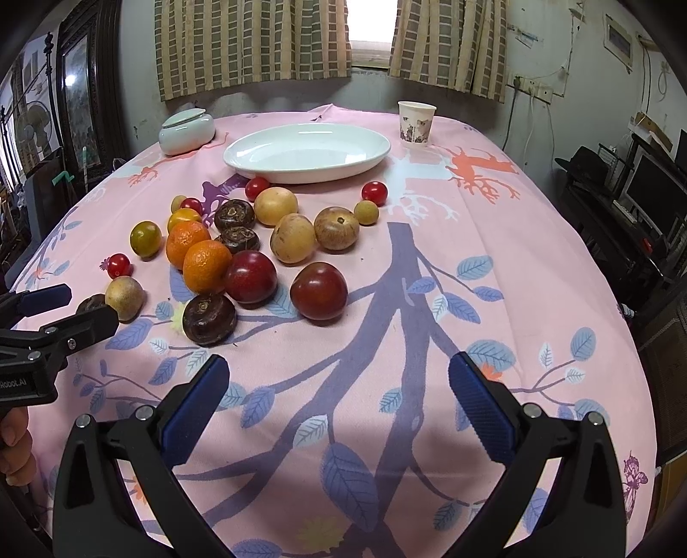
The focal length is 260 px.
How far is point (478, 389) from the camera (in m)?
0.08
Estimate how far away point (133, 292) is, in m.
0.18
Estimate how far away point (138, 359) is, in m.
0.15
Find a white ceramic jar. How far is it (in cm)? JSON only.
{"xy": [187, 130], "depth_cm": 42.7}
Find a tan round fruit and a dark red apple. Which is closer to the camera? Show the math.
Tan round fruit: at (292, 241), depth ≈ 20.5 cm
Dark red apple: at (318, 293), depth ≈ 16.8 cm
Depths: 16.8 < 20.5
Answer: dark red apple
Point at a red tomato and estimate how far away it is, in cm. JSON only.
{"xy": [375, 192], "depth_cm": 28.2}
